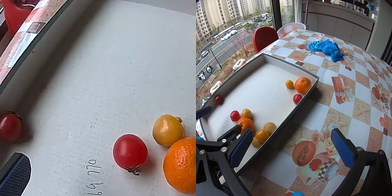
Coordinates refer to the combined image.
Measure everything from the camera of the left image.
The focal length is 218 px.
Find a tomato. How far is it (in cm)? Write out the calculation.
Position in the image: (129, 152)
Endpoints: (114, 144), (146, 160)
Apparent size = √((146 − 114)² + (160 − 144)²) = 36 px
True size ≈ 2.4 cm
Depth = focal length × true size ÷ apparent size = 218 × 2.4 ÷ 36 = 14.5 cm
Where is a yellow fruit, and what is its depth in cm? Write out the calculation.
Position in the image: (168, 130)
Endpoints: (153, 139), (181, 120)
Apparent size = √((181 − 153)² + (139 − 120)²) = 34 px
True size ≈ 2.4 cm
Depth = focal length × true size ÷ apparent size = 218 × 2.4 ÷ 34 = 15.4 cm
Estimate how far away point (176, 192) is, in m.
0.138
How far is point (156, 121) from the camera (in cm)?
17.0
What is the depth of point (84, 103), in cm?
18.0
